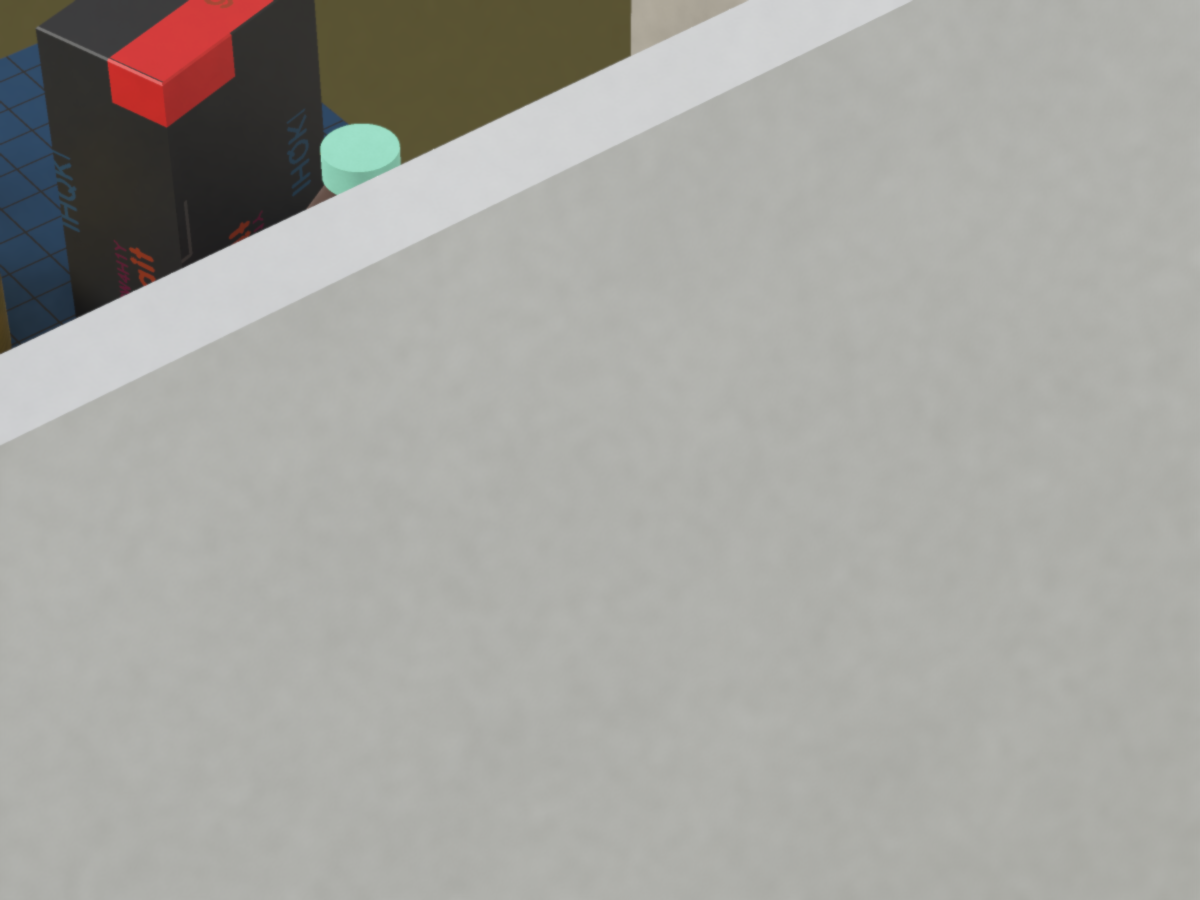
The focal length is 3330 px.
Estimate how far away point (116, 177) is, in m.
1.343
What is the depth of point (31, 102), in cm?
154.9
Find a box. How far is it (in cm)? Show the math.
Pixel: (177, 131)
Endpoints: (54, 162), (322, 125)
Size in the image = sqrt((322 - 54)^2 + (162 - 125)^2) = 271 px
Actual size: about 11.3 cm
Distance = focal length * actual size / size in the image = 3330 * 11.3 / 271 = 138.9 cm
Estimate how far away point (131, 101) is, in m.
1.308
